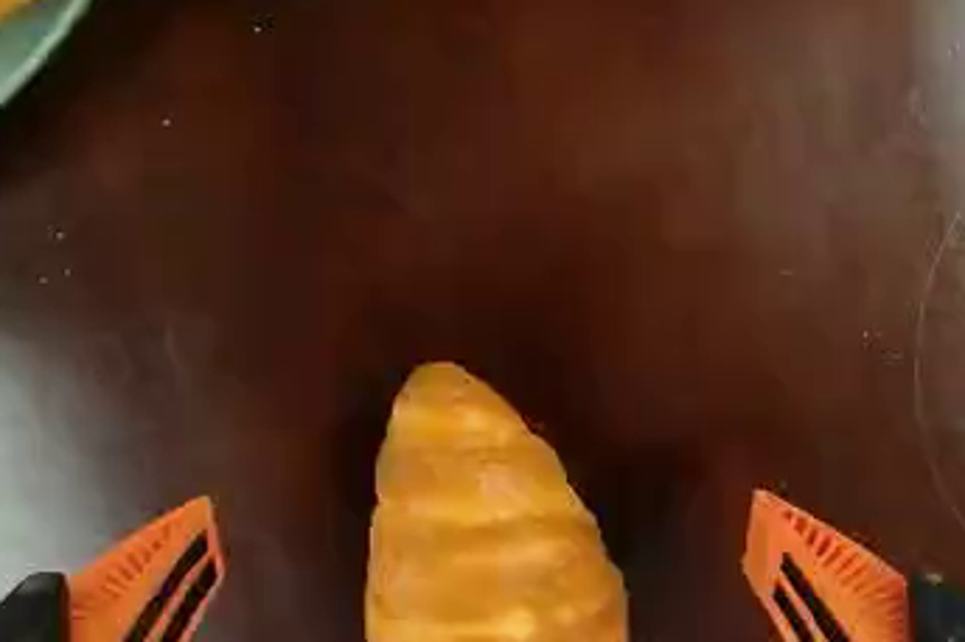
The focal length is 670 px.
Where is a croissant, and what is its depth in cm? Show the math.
Location: (495, 587)
Endpoints: (367, 613), (627, 634)
Size in the image = sqrt((627 - 367)^2 + (634 - 613)^2) = 261 px
True size: about 6.6 cm
Distance from the camera = focal length * true size / size in the image = 670 * 6.6 / 261 = 16.9 cm
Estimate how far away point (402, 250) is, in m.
0.187
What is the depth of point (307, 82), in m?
0.182
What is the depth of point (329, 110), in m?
0.183
